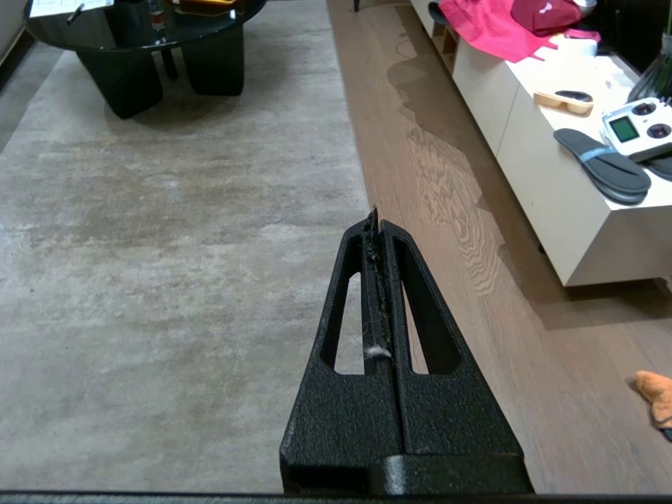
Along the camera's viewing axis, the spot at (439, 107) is 6.5ft out.
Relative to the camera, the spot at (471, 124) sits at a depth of 6.3ft.
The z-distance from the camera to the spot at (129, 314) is 4.2ft.
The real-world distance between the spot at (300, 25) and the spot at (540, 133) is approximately 5.6ft.
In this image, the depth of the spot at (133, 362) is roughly 3.9ft.
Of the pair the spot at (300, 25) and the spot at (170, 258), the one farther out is the spot at (300, 25).
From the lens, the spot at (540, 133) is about 4.2ft away.
